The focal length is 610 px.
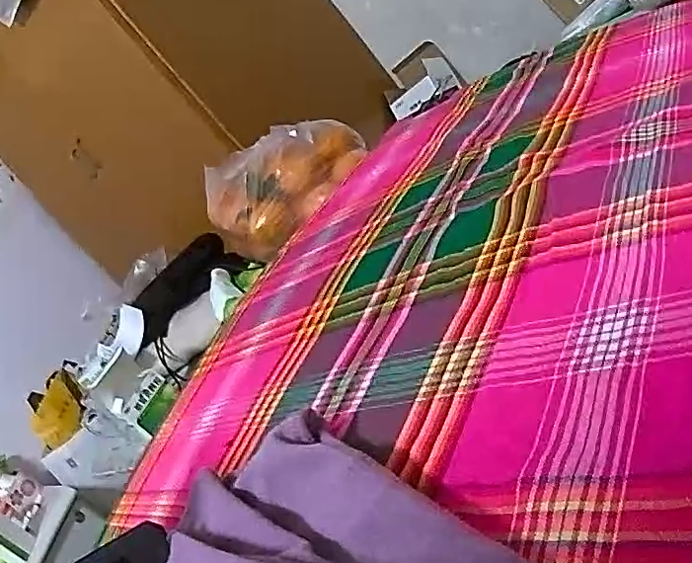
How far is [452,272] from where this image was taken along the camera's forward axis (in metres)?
0.292

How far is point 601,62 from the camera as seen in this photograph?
16.09 inches

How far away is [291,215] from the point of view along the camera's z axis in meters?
0.983

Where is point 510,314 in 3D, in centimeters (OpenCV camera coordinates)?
(6.4, 1.2, 23.0)

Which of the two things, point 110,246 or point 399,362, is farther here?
point 110,246

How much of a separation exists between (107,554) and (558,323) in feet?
0.631

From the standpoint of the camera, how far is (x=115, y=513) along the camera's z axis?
41.1 centimetres

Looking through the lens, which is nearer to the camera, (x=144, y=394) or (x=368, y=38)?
(x=144, y=394)

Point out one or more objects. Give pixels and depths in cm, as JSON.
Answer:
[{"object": "wardrobe", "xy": [78, 36], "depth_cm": 116.2}]

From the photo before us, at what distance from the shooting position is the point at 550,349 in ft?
0.645

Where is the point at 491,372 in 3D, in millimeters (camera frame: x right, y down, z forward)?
(51, 32, 210)

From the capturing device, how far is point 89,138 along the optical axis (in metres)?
1.374

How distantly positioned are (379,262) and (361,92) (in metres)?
1.237

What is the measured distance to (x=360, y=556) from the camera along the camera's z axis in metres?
0.164

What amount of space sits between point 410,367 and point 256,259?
802 millimetres

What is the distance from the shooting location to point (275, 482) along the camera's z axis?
8.49 inches

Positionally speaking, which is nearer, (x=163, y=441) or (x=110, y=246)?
(x=163, y=441)

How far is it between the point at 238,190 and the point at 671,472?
92.1cm
